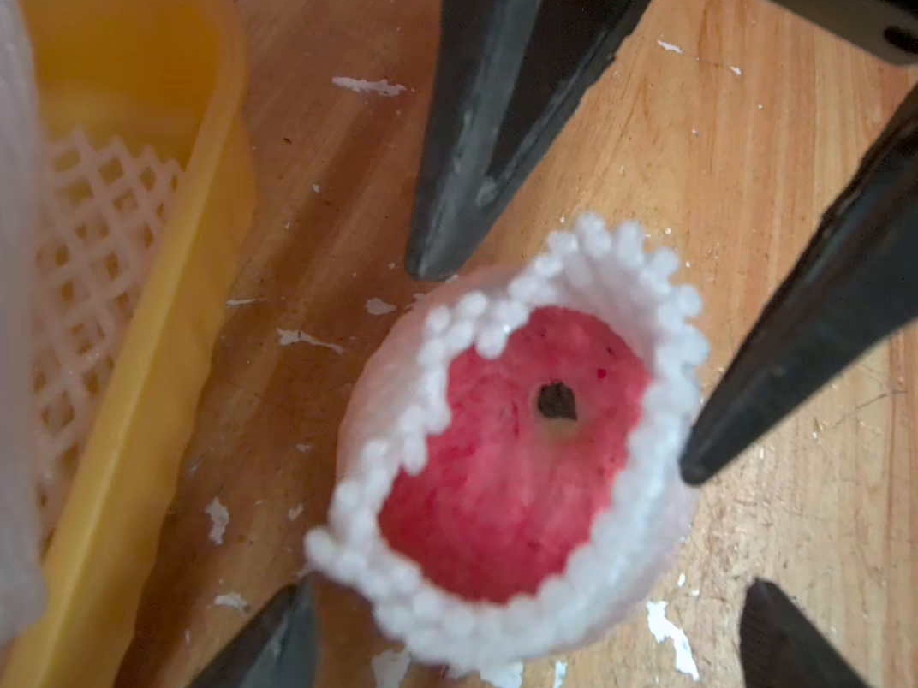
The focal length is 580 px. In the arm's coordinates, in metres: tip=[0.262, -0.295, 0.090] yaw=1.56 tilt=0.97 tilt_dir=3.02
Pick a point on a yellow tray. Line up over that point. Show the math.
Yellow tray: pixel (129, 14)
Spot straight below the gripper: (488, 613)
Error right in the picture: about -0.117 m
Error up in the picture: about 0.149 m
Picture right, in the arm's axes = (cos(yaw), sin(yaw)) = (cos(1.56), sin(1.56)) = (0.011, 1.000)
Picture up, in the arm's axes = (-sin(yaw), cos(yaw)) = (-1.000, 0.011)
Move = error right * picture right + error up * picture up = -0.117 * (0.011, 1.000) + 0.149 * (-1.000, 0.011) = (-0.150, -0.115) m
Target = tip + move = (0.262, -0.295) + (-0.150, -0.115) = (0.112, -0.410) m
Length of the move = sqrt((-0.150)^2 + (-0.115)^2) = 0.189 m
Lined up before the move (within 0.02 m)? 0.189 >= 0.02, so no
